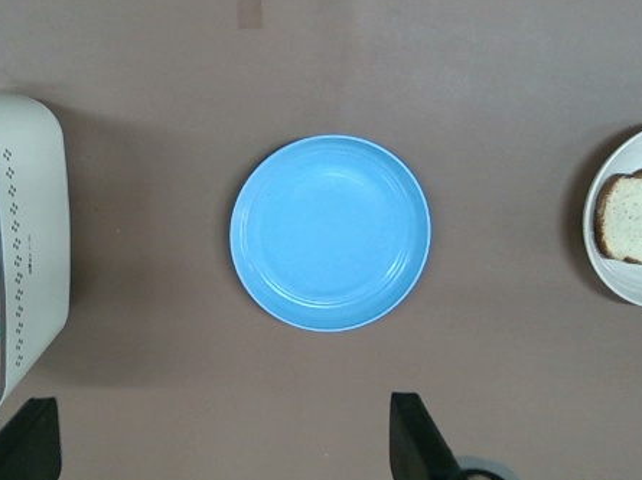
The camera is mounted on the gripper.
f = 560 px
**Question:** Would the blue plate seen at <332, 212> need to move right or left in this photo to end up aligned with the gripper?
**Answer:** left

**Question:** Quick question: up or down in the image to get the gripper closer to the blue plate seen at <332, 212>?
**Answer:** up

